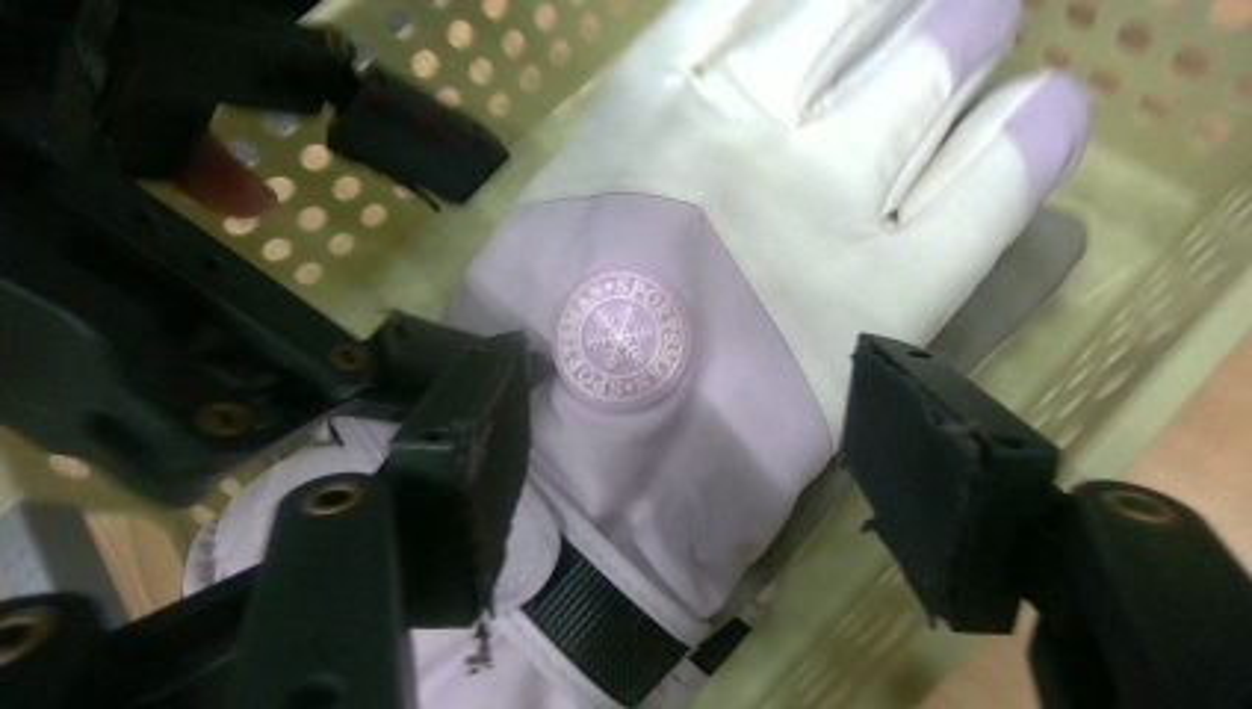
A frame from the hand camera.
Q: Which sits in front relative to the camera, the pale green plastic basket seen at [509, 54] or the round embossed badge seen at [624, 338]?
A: The round embossed badge
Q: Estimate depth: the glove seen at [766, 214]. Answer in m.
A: 0.136 m
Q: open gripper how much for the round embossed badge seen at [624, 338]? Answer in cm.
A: 2.7 cm
